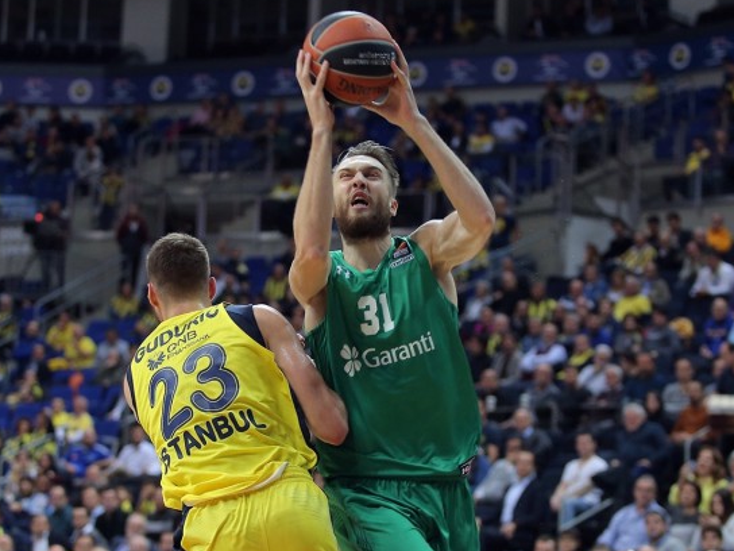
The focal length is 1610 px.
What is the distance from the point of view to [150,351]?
20.3 feet

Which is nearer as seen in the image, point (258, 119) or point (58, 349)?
point (58, 349)

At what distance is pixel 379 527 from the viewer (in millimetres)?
6193

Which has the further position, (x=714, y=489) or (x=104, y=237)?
(x=104, y=237)

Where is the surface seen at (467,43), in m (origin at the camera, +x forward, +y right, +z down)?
(30.88, 1.93, -4.44)

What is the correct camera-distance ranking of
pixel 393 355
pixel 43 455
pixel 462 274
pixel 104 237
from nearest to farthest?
1. pixel 393 355
2. pixel 43 455
3. pixel 462 274
4. pixel 104 237

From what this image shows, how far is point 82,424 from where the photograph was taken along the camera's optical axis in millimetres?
20991

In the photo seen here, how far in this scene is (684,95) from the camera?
27683 millimetres

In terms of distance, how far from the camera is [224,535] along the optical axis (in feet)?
19.1

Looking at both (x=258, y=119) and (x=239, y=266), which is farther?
(x=258, y=119)

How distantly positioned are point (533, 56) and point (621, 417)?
14146mm

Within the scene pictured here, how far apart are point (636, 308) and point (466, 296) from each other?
3870mm

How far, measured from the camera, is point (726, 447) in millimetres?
16387

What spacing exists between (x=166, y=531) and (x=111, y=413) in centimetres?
544

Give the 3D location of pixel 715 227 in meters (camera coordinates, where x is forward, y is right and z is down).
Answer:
(21.54, 4.66, -0.64)

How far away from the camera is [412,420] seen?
6387mm

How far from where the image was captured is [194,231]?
28231 mm

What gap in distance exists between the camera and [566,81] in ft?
97.0

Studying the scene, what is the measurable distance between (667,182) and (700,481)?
11.2 metres

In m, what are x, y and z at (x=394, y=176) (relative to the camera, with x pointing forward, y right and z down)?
(6.65, 0.11, -0.41)

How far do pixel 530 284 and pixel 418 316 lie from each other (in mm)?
15874

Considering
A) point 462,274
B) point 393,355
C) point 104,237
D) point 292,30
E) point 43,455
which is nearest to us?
point 393,355

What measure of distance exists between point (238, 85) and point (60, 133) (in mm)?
3737
